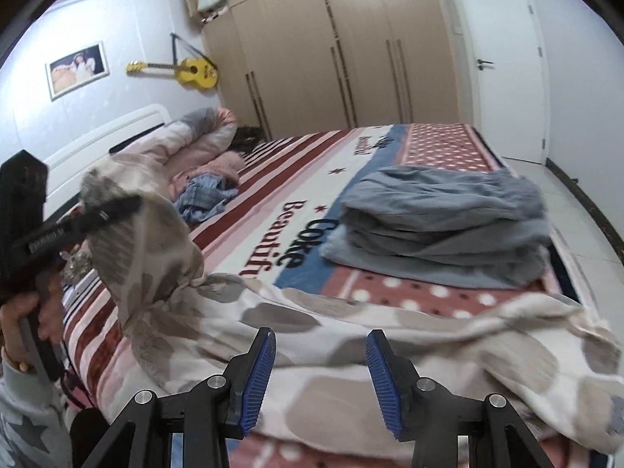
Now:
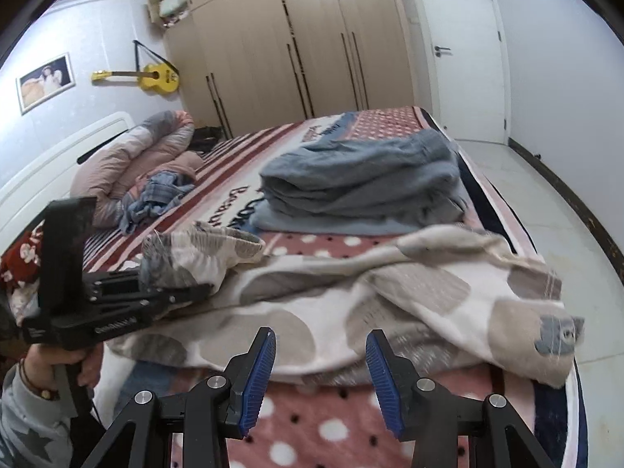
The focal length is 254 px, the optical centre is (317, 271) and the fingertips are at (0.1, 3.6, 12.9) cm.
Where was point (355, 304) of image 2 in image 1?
[467, 383]
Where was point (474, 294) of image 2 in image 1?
[562, 370]
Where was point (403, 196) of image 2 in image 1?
[496, 250]
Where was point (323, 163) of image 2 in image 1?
[422, 203]
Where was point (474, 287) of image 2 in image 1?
[561, 361]
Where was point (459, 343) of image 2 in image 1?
[552, 423]
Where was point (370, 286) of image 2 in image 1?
[479, 363]
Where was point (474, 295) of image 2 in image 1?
[562, 372]
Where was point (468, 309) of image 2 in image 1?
[559, 388]
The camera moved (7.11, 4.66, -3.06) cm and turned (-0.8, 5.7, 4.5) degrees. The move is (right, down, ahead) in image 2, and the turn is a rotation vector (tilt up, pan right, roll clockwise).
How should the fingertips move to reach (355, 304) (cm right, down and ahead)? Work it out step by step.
Same point in image 1: (467, 383)
Lens distortion: too large to triangulate
Depth by eye ≈ 19.9 cm
Right of the camera = (x - centre x) · depth / focal length = (355 - 317) · 19.9 / 254 = 3.0 cm
Down from the camera = (y - centre y) · depth / focal length = (304 - 271) · 19.9 / 254 = 2.6 cm
Offset = (right, down, depth) - fingertips = (3.0, 2.6, 19.9) - (0.1, 3.6, 12.9) = (2.9, -1.0, 7.0) cm
Between the fingers? no
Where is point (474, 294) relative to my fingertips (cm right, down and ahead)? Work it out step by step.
Same point in image 1: (562, 370)
Lens distortion: too large to triangulate
Depth by eye ≈ 17.0 cm
Right of the camera ≈ 12.3 cm
Down from the camera ≈ 1.8 cm
Offset = (right, down, depth) - fingertips = (12.3, 1.8, 17.0) - (0.1, 3.6, 12.9) = (12.2, -1.8, 4.1) cm
Between the fingers? no
